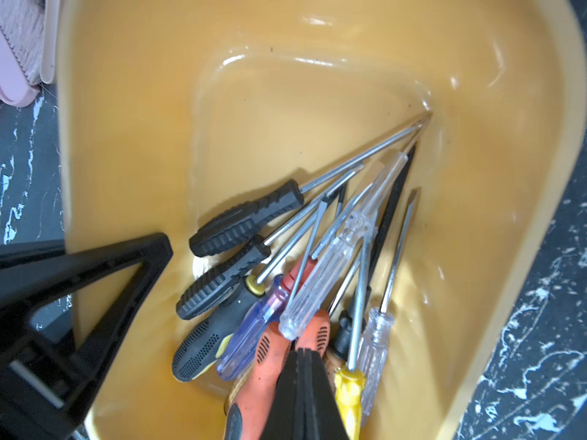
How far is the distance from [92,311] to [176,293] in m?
0.06

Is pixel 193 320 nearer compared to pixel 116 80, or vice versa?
pixel 116 80

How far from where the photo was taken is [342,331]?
0.472 ft

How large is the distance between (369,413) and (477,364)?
8.1 cm

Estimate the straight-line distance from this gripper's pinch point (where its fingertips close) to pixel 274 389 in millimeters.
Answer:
61

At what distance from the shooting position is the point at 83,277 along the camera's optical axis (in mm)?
102

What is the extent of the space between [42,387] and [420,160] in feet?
0.58

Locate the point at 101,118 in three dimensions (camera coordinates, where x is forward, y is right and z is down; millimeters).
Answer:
(100, -74, -36)

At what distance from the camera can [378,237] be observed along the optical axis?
137 millimetres

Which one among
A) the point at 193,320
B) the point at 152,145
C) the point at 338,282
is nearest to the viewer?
the point at 152,145

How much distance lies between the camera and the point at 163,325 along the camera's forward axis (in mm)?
162

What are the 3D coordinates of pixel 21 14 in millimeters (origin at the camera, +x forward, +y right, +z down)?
(292, -300, -212)

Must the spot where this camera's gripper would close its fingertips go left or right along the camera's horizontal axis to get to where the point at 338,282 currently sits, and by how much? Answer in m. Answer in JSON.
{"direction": "right", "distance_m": 0.021}

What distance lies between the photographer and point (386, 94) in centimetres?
12.4

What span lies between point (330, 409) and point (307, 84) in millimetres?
132

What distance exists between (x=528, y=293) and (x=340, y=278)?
0.11m

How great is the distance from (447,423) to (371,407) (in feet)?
0.18

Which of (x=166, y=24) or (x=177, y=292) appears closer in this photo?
(x=166, y=24)

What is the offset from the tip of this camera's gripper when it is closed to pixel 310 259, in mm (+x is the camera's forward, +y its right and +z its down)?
(52, 5, -30)

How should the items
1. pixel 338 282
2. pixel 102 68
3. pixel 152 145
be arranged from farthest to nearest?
pixel 338 282, pixel 152 145, pixel 102 68

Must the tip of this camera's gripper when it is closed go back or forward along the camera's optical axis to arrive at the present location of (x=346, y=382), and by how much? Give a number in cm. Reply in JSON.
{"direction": "forward", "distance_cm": 3.5}

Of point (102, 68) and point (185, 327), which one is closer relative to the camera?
point (102, 68)

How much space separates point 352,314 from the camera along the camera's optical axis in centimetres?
14.4

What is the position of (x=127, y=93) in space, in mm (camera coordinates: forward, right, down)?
(104, -67, -48)

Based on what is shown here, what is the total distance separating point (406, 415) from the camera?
120 mm

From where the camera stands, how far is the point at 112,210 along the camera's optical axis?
116 mm

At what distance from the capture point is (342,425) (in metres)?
0.06
